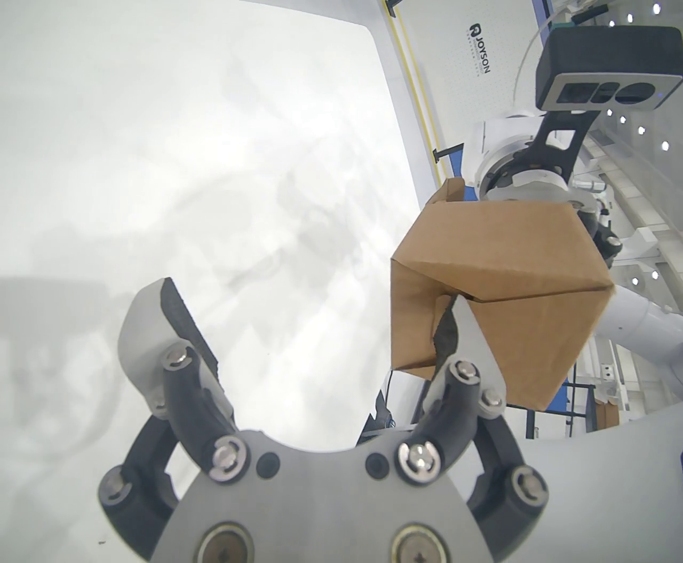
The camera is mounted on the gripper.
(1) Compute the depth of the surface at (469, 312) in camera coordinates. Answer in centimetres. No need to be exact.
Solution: 11 centimeters.
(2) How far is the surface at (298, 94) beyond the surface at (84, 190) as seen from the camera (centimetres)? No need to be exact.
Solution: 17 centimeters.
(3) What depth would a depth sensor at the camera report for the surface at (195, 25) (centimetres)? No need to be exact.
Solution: 23 centimeters.
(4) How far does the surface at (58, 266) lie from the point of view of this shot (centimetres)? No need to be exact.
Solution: 15 centimeters.
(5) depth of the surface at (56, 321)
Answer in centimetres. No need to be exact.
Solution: 15 centimeters.
